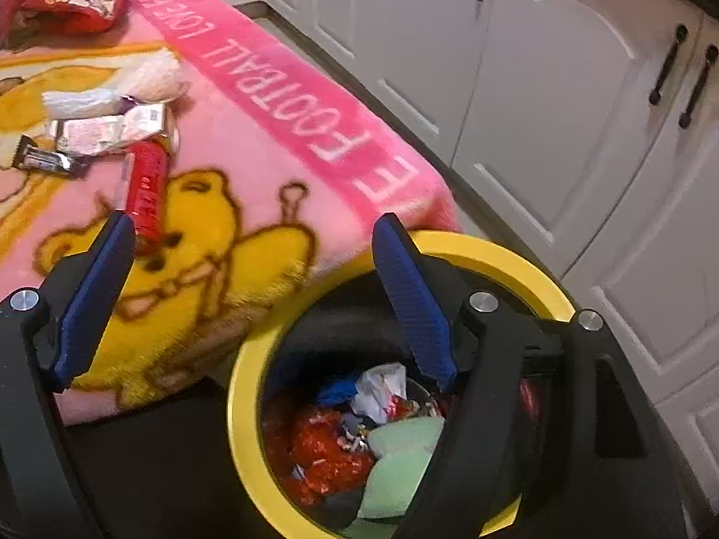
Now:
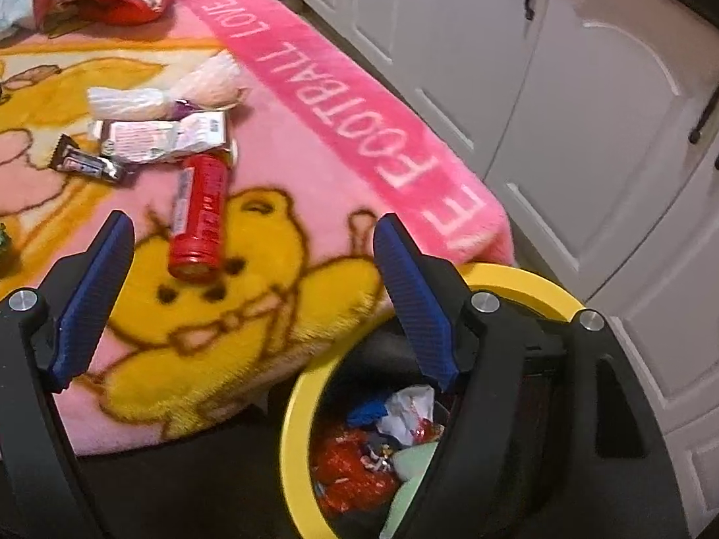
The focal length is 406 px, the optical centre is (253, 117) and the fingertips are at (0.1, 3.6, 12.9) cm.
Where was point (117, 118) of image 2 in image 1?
[70, 116]
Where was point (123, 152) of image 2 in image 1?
[76, 147]
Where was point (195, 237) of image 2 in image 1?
[133, 213]
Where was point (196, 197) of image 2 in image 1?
[136, 178]
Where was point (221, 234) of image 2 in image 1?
[160, 212]
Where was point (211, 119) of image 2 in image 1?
[151, 110]
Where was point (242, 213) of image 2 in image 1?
[181, 193]
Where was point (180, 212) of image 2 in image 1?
[121, 193]
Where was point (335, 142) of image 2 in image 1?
[270, 125]
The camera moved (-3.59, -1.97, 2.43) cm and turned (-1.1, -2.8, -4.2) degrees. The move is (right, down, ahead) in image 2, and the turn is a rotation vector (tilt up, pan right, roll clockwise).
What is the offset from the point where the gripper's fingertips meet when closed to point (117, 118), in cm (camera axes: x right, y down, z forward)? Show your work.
Same point in image 1: (70, 116)
Lens distortion: too large to triangulate
Depth ~ 33.7 cm
Right of the camera ~ -11.8 cm
Down from the camera ~ 0.1 cm
Offset = (right, down, depth) - fingertips = (-11.8, 0.1, 33.7) - (0.1, 3.6, 12.9) = (-11.9, -3.5, 20.8) cm
Between the fingers? no
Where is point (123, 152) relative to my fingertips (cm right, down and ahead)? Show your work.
Same point in image 1: (76, 147)
Lens distortion: too large to triangulate
Depth ~ 31.9 cm
Right of the camera ~ -10.6 cm
Down from the camera ~ 2.9 cm
Offset = (right, down, depth) - fingertips = (-10.6, 2.9, 31.9) - (0.1, 3.6, 12.9) = (-10.7, -0.7, 19.0) cm
Between the fingers? no
